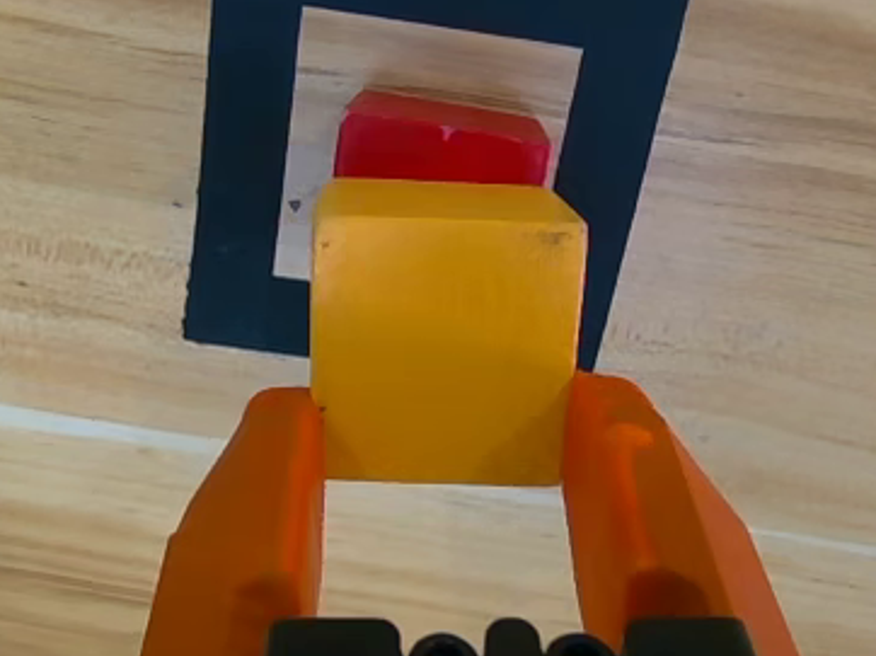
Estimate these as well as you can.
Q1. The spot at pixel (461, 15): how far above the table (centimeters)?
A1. ~0.0 cm

